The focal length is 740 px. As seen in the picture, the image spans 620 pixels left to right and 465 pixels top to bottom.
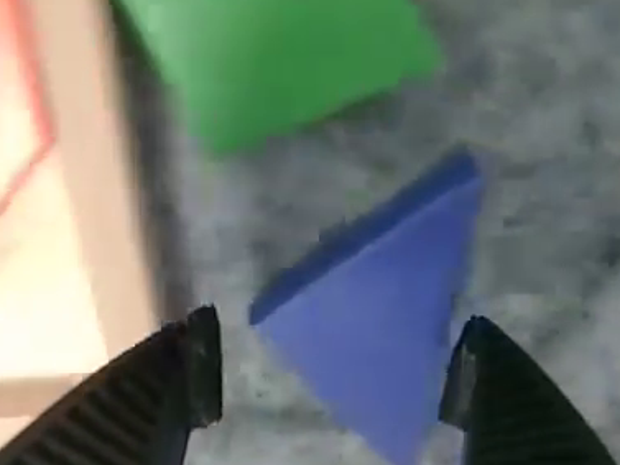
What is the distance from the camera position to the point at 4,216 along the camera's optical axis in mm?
123

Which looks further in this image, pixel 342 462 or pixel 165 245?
pixel 342 462

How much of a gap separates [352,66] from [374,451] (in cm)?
8.7

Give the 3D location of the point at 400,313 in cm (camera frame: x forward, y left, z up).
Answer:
(13.1, -1.6, -1.4)

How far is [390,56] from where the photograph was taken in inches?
4.06

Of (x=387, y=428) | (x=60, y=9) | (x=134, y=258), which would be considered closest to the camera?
(x=60, y=9)

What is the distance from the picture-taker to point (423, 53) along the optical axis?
0.338 feet

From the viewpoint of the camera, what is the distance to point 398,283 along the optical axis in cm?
12.7

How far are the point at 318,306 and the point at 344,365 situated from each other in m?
0.01

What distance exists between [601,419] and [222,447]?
75mm

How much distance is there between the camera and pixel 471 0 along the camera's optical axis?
107 millimetres

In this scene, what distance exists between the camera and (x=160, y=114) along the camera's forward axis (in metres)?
0.12

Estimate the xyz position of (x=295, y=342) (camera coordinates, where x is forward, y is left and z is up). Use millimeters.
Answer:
(133, 3, -20)

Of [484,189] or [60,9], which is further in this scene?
[484,189]

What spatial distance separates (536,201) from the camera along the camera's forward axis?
12.5 centimetres

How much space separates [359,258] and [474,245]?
0.02 m

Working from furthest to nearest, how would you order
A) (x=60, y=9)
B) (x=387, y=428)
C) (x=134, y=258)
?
(x=387, y=428)
(x=134, y=258)
(x=60, y=9)

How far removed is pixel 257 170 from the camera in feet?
0.40

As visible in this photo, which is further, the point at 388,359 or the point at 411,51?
the point at 388,359

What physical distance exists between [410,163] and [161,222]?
0.04 m

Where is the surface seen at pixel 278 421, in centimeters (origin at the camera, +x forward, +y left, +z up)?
(15.3, 0.6, -3.8)

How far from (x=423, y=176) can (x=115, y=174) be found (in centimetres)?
4.9

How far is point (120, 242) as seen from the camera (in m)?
0.12
